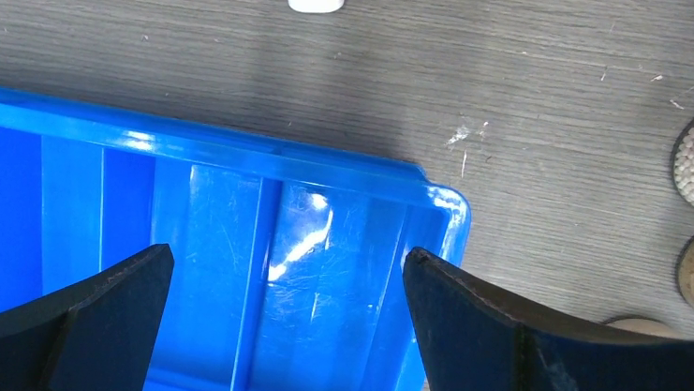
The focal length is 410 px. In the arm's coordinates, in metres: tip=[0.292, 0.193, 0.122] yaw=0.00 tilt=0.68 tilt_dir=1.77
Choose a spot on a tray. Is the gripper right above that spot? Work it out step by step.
Tray: pixel (181, 140)
Spot straight below the gripper: (313, 198)
Offset right in the picture ~ -0.048 m
Offset up in the picture ~ 0.040 m
Picture right, in the arm's axes = (cos(yaw), sin(yaw)) = (cos(0.00), sin(0.00)) = (1.000, 0.000)
Picture up, in the arm's axes = (-sin(yaw), cos(yaw)) = (0.000, 1.000)
Move = offset right * picture right + offset up * picture up = -0.048 * (1.000, 0.000) + 0.040 * (0.000, 1.000) = (-0.048, 0.040) m
Goal = tip + move = (0.292, 0.193) + (-0.048, 0.040) = (0.244, 0.233) m
Length of the move = sqrt((-0.048)**2 + 0.040**2) = 0.062 m
Lined up (within 0.02 m)? 0.062 >= 0.02, so no
